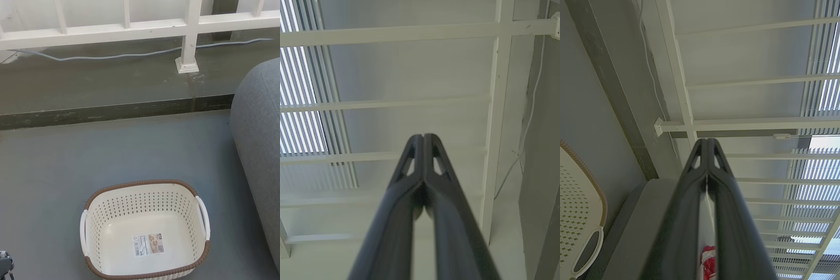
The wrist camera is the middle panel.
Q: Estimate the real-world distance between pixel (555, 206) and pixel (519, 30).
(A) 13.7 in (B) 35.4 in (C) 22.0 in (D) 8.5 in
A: (C)
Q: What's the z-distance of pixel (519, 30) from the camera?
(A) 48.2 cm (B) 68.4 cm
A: (B)
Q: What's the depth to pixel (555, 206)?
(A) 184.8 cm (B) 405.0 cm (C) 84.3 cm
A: (C)
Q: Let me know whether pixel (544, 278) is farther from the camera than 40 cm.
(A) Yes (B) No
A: (A)
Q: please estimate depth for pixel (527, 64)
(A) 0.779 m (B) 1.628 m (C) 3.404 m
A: (A)
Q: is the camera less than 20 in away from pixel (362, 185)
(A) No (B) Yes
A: (A)
